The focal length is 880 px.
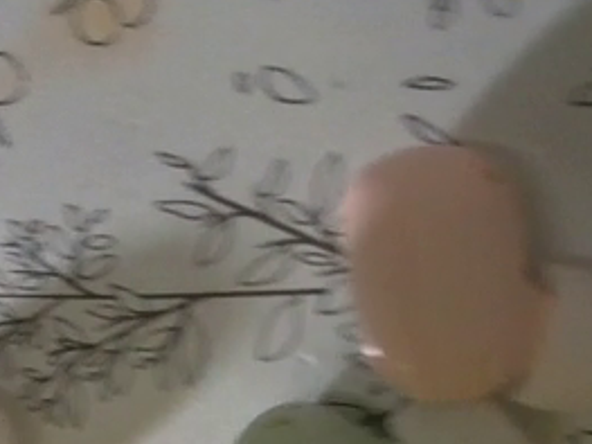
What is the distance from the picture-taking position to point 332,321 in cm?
8.8

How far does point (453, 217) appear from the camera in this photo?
7.6 centimetres

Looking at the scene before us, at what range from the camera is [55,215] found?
0.092m

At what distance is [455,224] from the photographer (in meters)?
0.076

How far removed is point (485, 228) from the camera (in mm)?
76

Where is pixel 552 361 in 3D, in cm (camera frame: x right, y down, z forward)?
(2.0, 1.1, 7.5)

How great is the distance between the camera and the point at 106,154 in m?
0.090

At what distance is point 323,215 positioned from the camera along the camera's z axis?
3.40 inches

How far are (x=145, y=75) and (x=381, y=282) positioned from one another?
32mm

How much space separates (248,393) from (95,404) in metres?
0.018

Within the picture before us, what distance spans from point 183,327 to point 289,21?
3.2cm

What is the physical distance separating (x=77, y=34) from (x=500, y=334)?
5.0cm

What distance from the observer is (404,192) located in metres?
0.078

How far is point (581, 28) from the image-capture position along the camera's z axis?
7.9 cm

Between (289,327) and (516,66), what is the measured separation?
0.032 meters

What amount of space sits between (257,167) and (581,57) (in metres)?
0.029

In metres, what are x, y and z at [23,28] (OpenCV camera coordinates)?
(-0.028, -0.020, 0.089)

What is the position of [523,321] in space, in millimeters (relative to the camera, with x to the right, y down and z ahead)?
(18, 8, 76)
